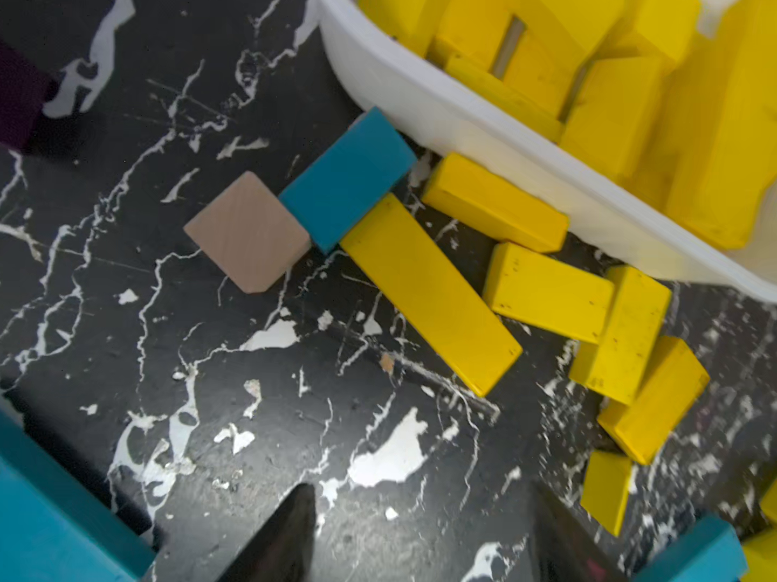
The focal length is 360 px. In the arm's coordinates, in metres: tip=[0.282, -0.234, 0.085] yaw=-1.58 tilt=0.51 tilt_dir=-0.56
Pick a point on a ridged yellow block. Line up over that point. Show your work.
Ridged yellow block: at (468, 192)
Where the gripper would land: (378, 411)
Gap right in the picture ≈ 0.030 m
Gap up in the picture ≈ 0.087 m
Picture right, in the arm's axes = (cos(yaw), sin(yaw)) = (cos(-1.58), sin(-1.58)) = (-0.009, -1.000)
Picture up, in the arm's axes = (-sin(yaw), cos(yaw)) = (1.000, -0.009)
Move = gap right · picture right + gap up · picture up = 0.030 · (-0.009, -1.000) + 0.087 · (1.000, -0.009) = (0.087, -0.031) m
Goal = tip + move = (0.282, -0.234) + (0.087, -0.031) = (0.369, -0.265) m
Length of the move = √(0.087² + (-0.031)²) = 0.092 m
Lined up already (within 0.02 m)? 0.092 ≥ 0.02, so no
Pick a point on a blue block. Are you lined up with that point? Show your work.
Blue block: at (367, 160)
Where the gripper would land: (378, 411)
Gap right in the picture ≈ -0.008 m
Gap up in the picture ≈ 0.097 m
Picture right, in the arm's axes = (cos(yaw), sin(yaw)) = (cos(-1.58), sin(-1.58)) = (-0.009, -1.000)
Picture up, in the arm's axes = (-sin(yaw), cos(yaw)) = (1.000, -0.009)
Move = gap right · picture right + gap up · picture up = -0.008 · (-0.009, -1.000) + 0.097 · (1.000, -0.009) = (0.097, 0.007) m
Goal = tip + move = (0.282, -0.234) + (0.097, 0.007) = (0.379, -0.227) m
Length of the move = √(0.097² + 0.007²) = 0.097 m
Lined up (within 0.02 m)? 0.097 ≥ 0.02, so no
